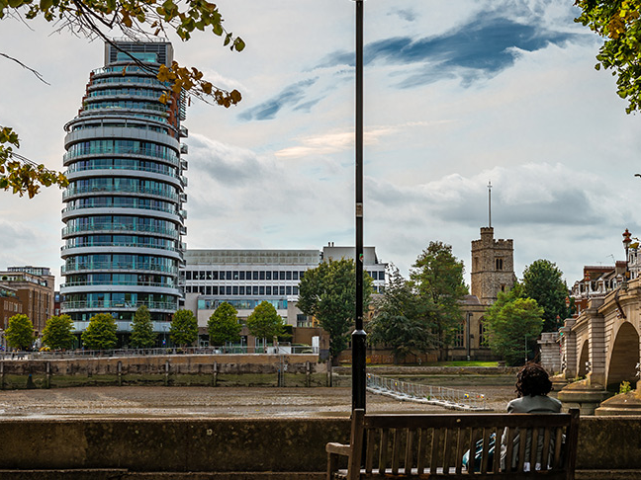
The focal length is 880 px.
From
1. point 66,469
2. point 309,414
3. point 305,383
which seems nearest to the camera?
point 66,469

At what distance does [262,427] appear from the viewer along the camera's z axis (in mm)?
8474

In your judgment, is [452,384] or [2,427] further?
[452,384]

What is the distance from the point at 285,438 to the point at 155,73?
367 centimetres

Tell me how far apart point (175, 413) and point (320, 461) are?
124 feet

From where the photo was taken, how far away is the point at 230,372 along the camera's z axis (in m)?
72.8

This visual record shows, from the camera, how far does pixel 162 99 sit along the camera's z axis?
7430 mm

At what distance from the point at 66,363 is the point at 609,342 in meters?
44.0

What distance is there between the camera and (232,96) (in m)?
7.12

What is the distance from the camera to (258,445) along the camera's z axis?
8.44 m

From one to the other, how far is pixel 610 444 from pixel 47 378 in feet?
219

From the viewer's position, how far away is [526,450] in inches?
237

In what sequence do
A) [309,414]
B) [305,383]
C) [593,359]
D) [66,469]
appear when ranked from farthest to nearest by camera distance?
1. [305,383]
2. [593,359]
3. [309,414]
4. [66,469]

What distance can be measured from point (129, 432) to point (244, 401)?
47579mm

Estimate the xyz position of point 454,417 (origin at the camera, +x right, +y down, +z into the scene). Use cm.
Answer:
(90, 119, 589)

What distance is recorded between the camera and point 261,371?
2878 inches

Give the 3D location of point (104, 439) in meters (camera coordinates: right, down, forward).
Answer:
(-2.07, 1.91, 8.41)

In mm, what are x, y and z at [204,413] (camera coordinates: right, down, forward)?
(-5802, 8664, 43874)

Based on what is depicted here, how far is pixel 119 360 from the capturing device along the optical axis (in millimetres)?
72345

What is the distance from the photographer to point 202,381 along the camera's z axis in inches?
2820

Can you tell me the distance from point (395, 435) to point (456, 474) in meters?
0.56

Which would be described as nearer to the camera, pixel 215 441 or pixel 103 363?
pixel 215 441
